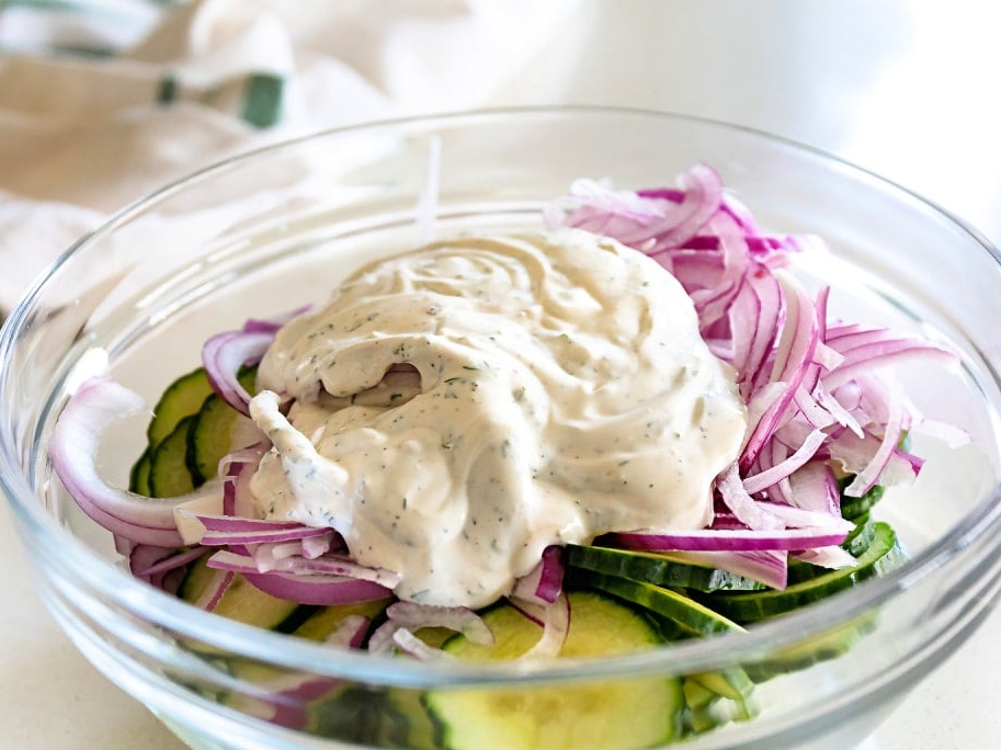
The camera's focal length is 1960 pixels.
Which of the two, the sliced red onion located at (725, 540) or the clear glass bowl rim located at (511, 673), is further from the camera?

the sliced red onion

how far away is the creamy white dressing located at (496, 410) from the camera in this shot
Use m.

0.416m

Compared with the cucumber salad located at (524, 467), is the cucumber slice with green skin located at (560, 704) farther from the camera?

nope

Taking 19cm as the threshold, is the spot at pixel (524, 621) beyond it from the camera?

yep

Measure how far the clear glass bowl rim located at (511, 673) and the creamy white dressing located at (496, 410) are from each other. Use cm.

8.4cm

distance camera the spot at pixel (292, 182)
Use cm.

55.2cm

